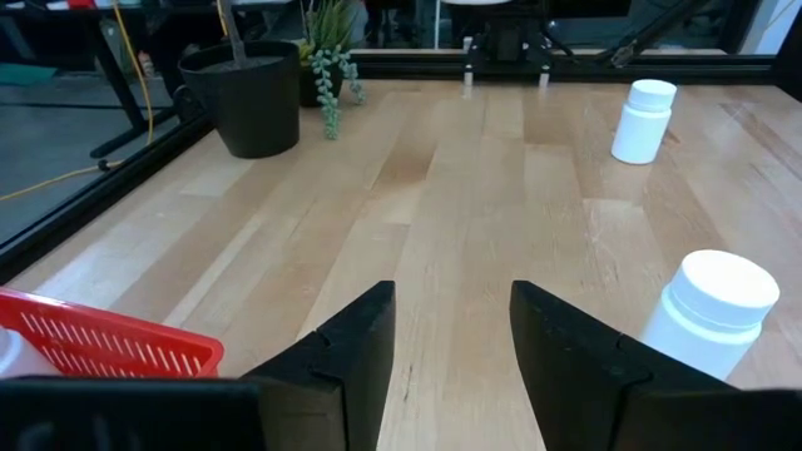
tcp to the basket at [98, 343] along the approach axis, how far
7.0 centimetres

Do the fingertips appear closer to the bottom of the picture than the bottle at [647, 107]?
yes

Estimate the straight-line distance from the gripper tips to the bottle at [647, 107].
34.3 centimetres

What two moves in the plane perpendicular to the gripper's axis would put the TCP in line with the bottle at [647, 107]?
right by 20.2 centimetres and up by 3.6 centimetres

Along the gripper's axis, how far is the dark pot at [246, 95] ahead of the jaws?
30.5 centimetres

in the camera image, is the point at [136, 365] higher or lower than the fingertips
lower

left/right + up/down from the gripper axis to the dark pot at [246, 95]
left by 16.1 centimetres and up by 4.4 centimetres

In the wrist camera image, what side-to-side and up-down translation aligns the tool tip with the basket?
left by 16.1 centimetres and down by 6.5 centimetres

